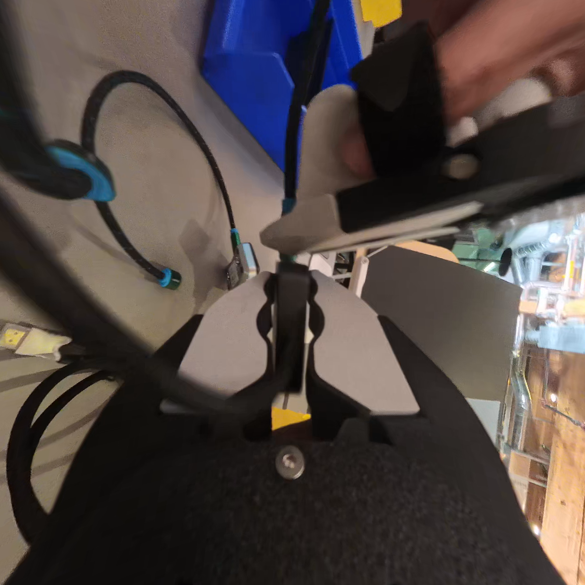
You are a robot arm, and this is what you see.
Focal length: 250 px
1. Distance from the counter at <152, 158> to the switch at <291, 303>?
Approx. 9.0 inches.
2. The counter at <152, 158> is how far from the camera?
Approx. 9.2 inches.
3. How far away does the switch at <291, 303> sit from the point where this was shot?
Approx. 4.0 inches.
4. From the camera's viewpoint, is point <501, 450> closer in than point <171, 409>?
Nope.
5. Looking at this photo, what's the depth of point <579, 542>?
Approx. 134.9 inches.
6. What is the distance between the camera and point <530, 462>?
Approx. 160.7 inches.
